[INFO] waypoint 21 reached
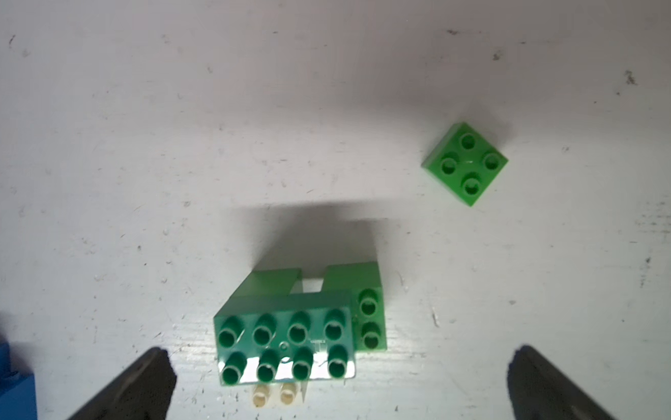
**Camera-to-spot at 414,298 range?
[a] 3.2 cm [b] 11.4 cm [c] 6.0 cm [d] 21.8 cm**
d

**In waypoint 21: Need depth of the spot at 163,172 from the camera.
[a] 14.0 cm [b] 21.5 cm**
b

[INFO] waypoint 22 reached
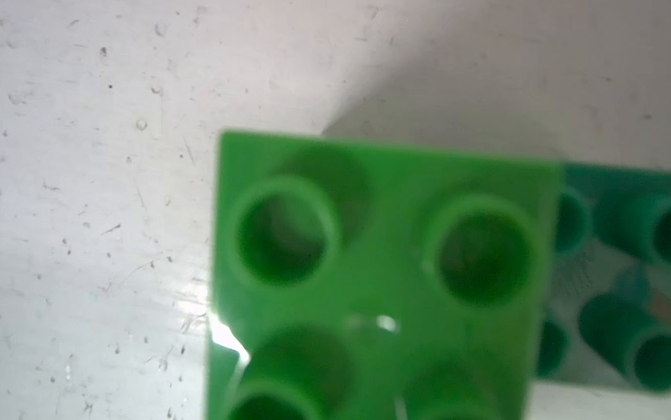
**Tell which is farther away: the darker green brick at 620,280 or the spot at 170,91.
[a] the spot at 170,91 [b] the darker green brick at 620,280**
a

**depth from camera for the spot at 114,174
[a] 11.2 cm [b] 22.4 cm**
a

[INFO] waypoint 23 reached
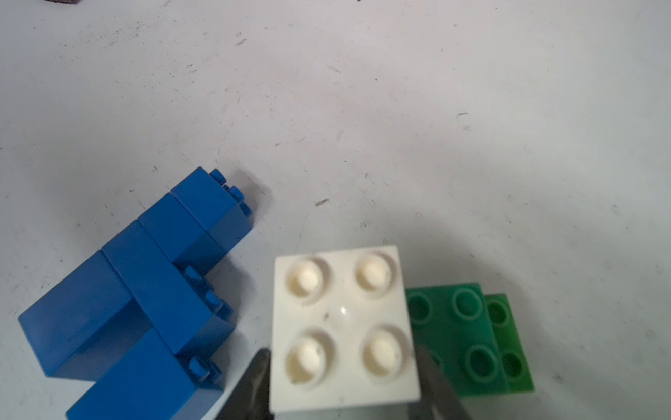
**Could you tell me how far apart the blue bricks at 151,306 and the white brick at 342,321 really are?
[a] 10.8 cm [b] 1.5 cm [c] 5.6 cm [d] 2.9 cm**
a

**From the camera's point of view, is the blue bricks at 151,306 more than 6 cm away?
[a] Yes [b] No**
a

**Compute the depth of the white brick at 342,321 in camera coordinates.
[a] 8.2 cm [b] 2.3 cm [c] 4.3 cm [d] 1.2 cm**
a

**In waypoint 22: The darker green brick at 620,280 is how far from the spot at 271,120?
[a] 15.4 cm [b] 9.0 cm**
b

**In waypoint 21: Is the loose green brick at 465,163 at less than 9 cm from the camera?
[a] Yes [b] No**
b

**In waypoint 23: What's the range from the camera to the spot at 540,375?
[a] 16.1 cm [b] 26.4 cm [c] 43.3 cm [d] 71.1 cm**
a

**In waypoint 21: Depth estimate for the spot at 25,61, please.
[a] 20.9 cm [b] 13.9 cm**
a

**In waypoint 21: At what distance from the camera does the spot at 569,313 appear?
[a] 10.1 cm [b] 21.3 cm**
b

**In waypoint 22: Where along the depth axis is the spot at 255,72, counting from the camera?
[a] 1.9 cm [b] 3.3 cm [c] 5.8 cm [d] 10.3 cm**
d

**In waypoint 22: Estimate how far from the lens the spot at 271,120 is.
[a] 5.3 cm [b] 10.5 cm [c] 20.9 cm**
b

